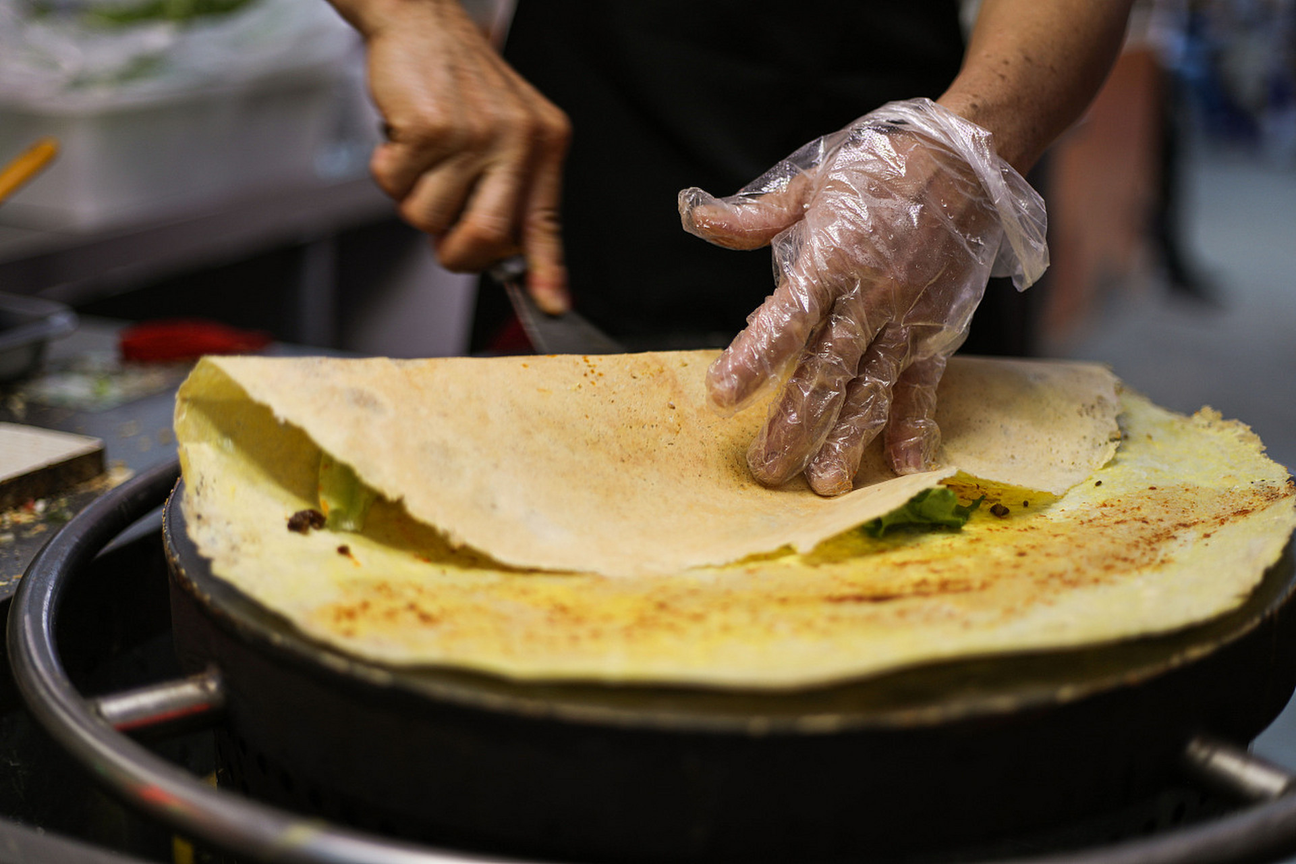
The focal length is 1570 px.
Q: Let's figure out how wide the transparent plastic glove near (x=866, y=285) is.
1: 8 cm 2: 22 cm 3: 13 cm
A: 3
Q: what depth is the metal spatula near (x=548, y=325) at
1: 34 cm 2: 50 cm 3: 74 cm 4: 110 cm
A: 3
Q: Confirm or deny: the griddle handle near (x=164, y=706) is wider than 3.4 cm.
1: Yes 2: No
A: 2
Q: What length does the red object on counter near (x=187, y=340) have?
1: 5 cm 2: 18 cm 3: 9 cm
A: 3
